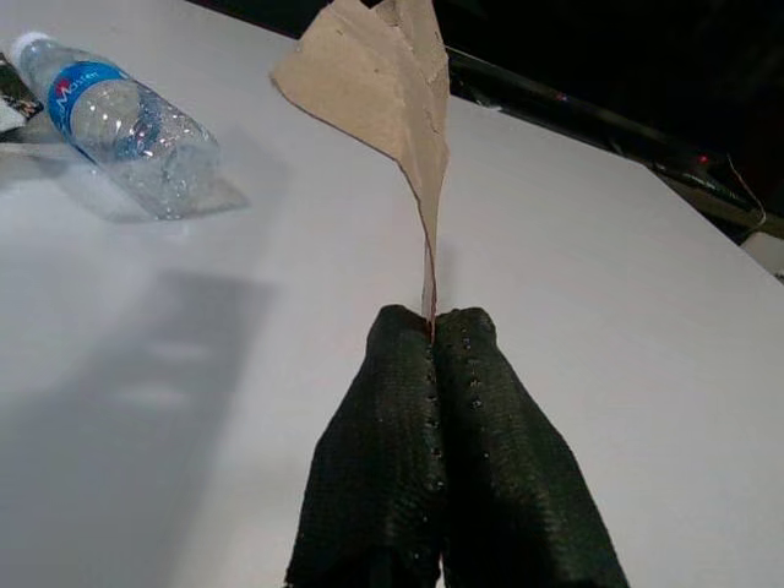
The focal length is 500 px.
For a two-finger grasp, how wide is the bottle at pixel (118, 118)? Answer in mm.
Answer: 48 millimetres
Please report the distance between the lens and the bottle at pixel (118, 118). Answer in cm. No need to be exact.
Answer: 26 centimetres
